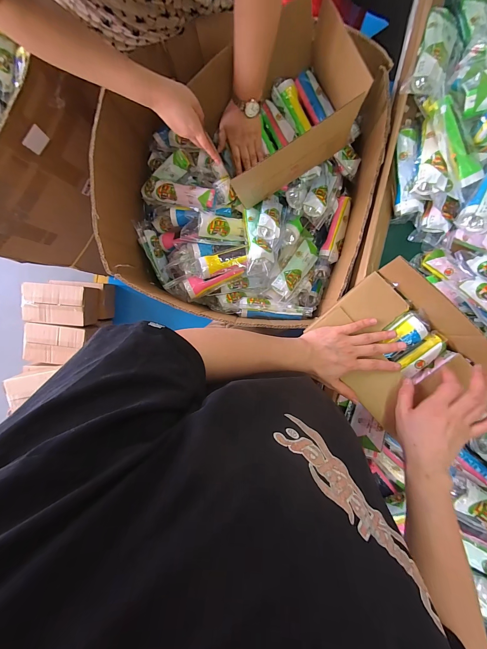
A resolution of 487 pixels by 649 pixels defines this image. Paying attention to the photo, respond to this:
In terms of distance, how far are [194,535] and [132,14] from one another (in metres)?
0.72

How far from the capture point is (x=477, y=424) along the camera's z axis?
371 mm

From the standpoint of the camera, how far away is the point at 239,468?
0.567 feet

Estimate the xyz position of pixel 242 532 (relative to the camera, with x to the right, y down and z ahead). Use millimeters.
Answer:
(0, 113, 145)

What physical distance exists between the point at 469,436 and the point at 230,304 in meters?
0.55

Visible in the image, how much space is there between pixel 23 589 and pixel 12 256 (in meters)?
0.97

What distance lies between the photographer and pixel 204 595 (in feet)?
0.38

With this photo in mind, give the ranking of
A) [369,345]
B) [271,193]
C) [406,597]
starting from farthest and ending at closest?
[271,193] → [369,345] → [406,597]

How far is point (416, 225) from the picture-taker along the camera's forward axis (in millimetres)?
572

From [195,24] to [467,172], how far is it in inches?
25.24

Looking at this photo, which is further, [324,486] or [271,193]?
[271,193]

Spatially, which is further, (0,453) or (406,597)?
(406,597)

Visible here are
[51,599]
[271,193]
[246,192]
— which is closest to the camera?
[51,599]

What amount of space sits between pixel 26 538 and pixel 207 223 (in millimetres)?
657

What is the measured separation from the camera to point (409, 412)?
0.41 metres

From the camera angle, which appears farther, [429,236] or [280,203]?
[280,203]

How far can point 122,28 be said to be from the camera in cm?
48.1

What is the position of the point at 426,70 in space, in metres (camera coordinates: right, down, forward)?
(0.341, -0.475, 0.498)

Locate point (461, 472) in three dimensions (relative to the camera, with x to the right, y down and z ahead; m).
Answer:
(0.409, 0.279, 0.502)

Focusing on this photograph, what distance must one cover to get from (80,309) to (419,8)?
4.424 ft

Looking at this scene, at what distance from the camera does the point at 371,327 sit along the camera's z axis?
0.46 m

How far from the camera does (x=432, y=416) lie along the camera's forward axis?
378 millimetres

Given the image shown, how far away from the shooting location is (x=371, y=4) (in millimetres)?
827
